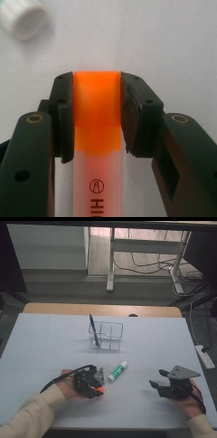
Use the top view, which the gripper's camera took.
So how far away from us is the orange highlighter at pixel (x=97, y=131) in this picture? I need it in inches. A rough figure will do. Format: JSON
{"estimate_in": 4}
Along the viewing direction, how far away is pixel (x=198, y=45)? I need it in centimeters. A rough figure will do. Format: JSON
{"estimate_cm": 13}
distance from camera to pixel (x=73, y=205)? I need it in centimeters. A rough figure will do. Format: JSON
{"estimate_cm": 9}
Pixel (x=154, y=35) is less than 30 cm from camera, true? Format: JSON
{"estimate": true}
